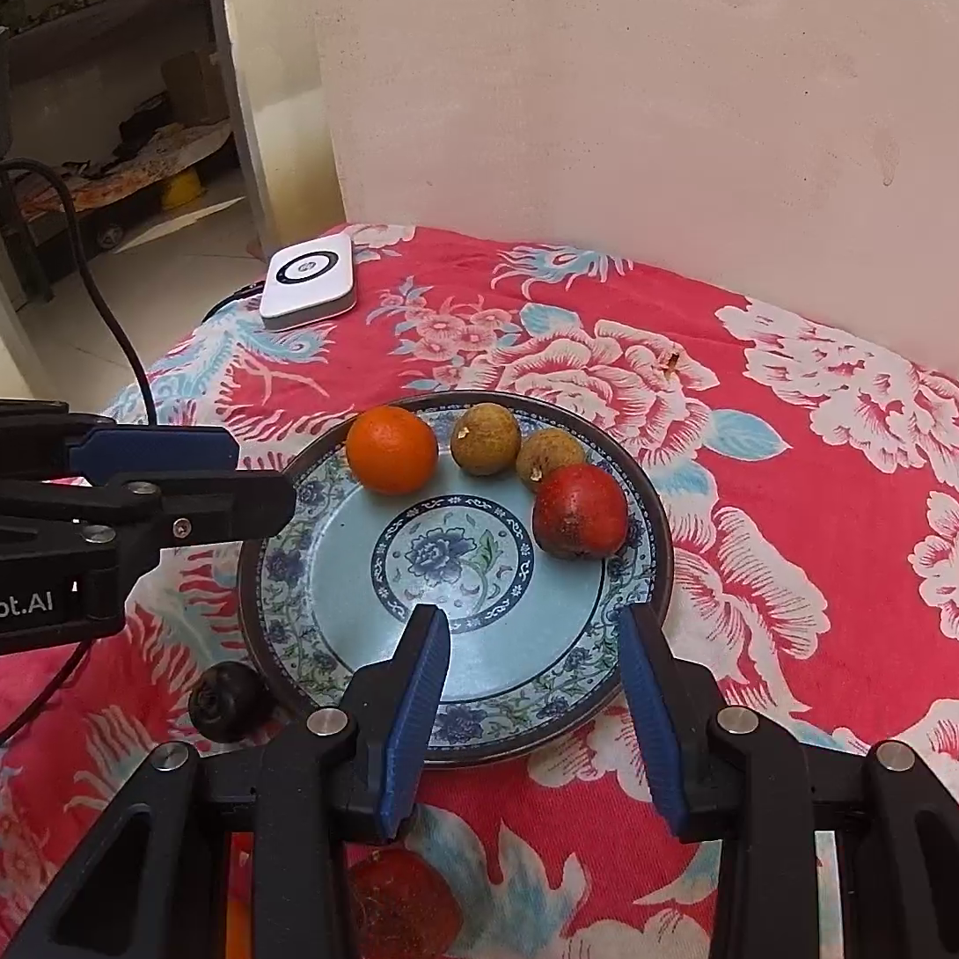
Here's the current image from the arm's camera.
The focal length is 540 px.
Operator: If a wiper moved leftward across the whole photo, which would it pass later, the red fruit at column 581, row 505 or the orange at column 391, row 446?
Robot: The orange
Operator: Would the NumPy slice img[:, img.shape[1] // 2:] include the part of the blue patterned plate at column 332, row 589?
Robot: No
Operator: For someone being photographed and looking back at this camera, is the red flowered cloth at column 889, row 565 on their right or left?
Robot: Left
